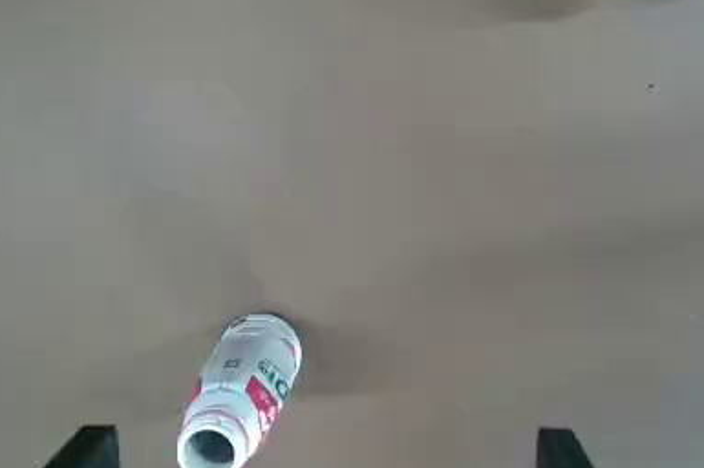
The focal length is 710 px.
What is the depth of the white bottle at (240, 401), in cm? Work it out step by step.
Physical size ~ 5.3 cm
Endpoints: (199, 381), (274, 418)
Size in the image = sqrt((274 - 199)**2 + (418 - 381)**2) = 84 px
Distance = focal length * physical size / size in the image = 710 * 5.3 / 84 = 44.8 cm
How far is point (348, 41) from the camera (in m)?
0.568
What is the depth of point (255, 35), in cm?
56.8
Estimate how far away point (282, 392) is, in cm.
49.1
